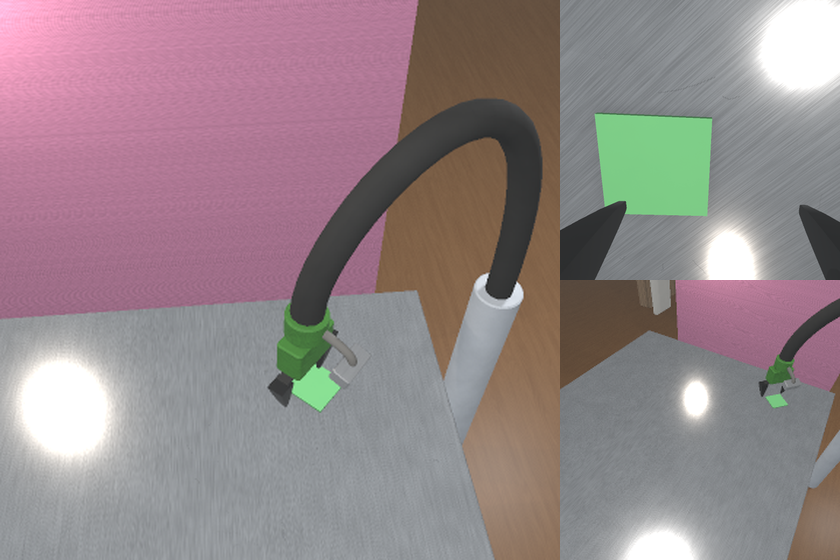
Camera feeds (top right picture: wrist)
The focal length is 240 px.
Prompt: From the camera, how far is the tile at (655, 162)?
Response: 162 millimetres

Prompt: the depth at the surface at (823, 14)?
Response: 134 millimetres

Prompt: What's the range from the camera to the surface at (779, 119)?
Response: 155 millimetres

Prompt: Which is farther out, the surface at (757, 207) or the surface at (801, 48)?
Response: The surface at (757, 207)

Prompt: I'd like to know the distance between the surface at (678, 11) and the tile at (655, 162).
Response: 93 millimetres

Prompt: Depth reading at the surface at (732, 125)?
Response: 157 millimetres

